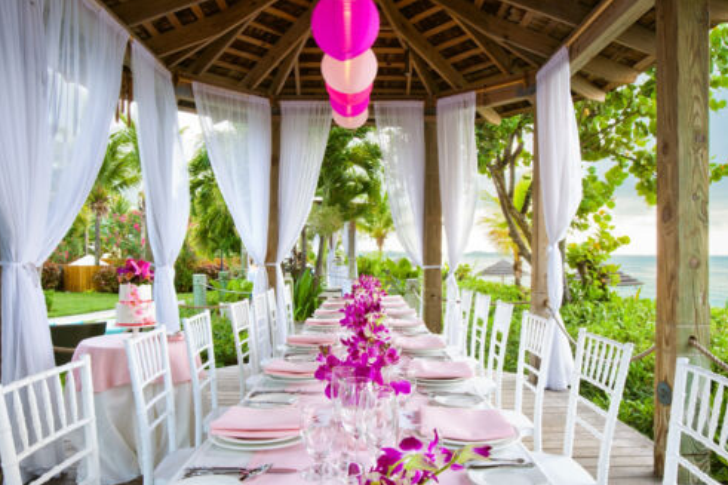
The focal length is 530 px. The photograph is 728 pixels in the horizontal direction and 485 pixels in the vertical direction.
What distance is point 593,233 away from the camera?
8.00 metres

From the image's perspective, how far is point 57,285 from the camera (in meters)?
19.5

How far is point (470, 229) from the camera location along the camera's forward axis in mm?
5726

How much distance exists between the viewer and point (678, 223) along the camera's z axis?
9.40 ft

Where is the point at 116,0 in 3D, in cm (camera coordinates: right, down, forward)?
(-181, -177, 391)

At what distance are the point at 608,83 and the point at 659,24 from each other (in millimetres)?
2117

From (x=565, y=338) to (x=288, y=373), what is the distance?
3.20m

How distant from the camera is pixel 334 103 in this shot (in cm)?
395

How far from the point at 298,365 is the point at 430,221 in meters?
3.74

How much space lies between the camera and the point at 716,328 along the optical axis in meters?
5.19

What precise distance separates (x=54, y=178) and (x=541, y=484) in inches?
119

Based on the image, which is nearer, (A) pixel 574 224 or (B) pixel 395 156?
(B) pixel 395 156

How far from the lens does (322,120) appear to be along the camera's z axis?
230 inches

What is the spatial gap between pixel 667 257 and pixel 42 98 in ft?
11.5

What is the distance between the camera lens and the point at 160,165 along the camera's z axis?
15.2 feet

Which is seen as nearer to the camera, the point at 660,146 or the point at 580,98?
the point at 660,146

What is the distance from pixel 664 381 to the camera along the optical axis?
292 cm

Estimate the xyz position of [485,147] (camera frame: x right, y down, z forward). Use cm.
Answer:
(176, -137, 776)

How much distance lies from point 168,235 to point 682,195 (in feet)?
12.5

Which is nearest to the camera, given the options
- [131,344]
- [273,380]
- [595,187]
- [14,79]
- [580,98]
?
[131,344]

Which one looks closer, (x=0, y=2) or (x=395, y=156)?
(x=0, y=2)

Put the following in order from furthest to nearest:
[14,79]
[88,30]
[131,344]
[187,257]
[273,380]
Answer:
[187,257] → [88,30] → [14,79] → [273,380] → [131,344]

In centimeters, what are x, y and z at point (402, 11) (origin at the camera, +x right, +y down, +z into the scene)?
(37, -224, 518)
